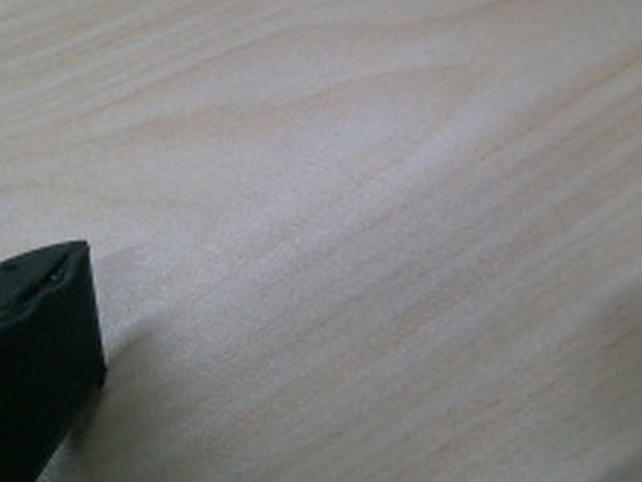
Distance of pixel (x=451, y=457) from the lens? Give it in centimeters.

I'd say 9.4 cm.

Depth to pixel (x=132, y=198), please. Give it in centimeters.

Around 11.5 cm.

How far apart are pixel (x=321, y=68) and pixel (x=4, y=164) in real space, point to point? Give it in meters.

Around 0.063 m, point to point.

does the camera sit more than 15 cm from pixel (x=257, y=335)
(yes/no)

No.

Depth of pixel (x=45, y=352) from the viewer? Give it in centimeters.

About 7.4 cm from the camera.

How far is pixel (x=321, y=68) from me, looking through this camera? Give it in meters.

About 0.127 m from the camera.

